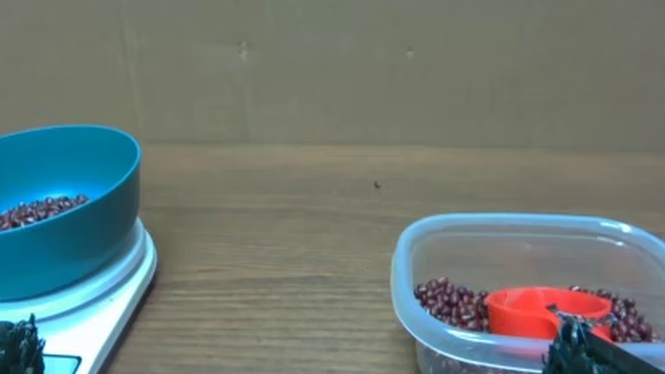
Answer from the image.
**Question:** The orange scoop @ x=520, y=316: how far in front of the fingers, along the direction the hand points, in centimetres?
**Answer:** 14.4 cm along the approach axis.

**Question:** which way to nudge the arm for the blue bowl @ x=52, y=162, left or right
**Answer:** Left for the blue bowl @ x=52, y=162.

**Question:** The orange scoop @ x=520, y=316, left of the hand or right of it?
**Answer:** I'd say right.

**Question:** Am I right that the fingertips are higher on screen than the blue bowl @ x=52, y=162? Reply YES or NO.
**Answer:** NO.

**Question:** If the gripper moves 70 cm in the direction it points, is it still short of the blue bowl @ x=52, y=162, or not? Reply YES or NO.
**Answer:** NO

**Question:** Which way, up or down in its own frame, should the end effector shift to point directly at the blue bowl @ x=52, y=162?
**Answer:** Shift down.

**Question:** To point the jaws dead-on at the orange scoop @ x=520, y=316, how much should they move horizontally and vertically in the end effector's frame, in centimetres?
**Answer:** Shift 11.7 cm right and 11.8 cm down.

